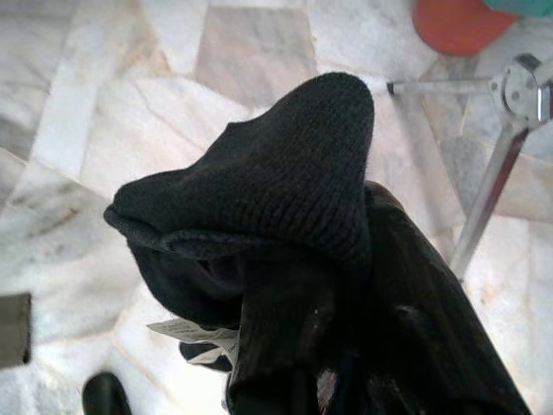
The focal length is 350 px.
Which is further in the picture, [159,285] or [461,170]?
[461,170]

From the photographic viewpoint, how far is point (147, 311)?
2.133 feet

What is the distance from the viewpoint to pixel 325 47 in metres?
0.807

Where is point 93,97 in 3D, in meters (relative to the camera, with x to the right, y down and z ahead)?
(-0.413, -0.237, 0.780)

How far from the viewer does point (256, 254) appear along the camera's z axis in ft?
0.204

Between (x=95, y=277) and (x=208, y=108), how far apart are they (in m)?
0.414

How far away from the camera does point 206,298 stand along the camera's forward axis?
10.4cm

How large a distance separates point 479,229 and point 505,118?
185mm

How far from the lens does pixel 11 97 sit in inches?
30.96

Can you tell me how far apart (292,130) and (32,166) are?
0.849 m

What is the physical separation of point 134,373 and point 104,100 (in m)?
0.571

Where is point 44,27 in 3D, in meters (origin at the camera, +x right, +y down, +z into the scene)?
(-0.564, -0.424, 0.841)

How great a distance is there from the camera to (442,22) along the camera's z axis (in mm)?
745

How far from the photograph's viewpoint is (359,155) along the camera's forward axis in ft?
0.208

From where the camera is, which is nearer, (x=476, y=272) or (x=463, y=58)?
(x=476, y=272)

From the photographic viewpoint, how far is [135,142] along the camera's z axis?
74.6 centimetres

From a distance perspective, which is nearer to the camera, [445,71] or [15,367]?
[15,367]
